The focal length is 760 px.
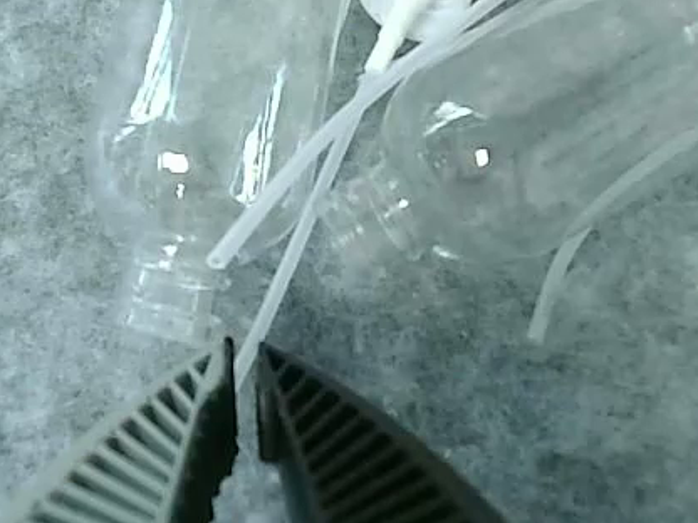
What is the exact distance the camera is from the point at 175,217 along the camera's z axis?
0.163 m

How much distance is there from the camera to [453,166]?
163 millimetres

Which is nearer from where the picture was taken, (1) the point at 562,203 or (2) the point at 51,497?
(2) the point at 51,497

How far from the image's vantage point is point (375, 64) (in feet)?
0.545

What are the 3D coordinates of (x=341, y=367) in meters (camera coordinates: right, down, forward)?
(-0.002, 0.022, 0.155)

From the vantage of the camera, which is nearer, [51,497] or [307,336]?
[51,497]

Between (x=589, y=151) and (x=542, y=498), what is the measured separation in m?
0.074

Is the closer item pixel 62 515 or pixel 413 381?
pixel 62 515

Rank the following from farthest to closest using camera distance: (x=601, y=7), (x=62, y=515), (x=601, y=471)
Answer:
(x=601, y=7)
(x=601, y=471)
(x=62, y=515)

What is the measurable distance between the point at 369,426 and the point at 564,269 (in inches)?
2.72

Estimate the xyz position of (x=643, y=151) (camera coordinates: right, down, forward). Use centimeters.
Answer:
(6.3, -2.3, 16.5)

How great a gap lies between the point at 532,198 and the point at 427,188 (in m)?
0.023

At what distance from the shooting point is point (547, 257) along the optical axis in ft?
0.529

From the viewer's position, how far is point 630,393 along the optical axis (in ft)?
0.501

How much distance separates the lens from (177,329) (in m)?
0.157

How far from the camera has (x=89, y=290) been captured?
0.526 ft

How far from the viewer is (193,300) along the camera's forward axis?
159 mm

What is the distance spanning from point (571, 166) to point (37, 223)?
117mm

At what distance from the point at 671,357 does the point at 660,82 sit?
0.059 metres

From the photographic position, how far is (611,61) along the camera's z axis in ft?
0.547

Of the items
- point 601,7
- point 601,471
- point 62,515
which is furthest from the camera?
point 601,7

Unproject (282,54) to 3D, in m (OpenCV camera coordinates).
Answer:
(-0.015, -0.048, 0.177)
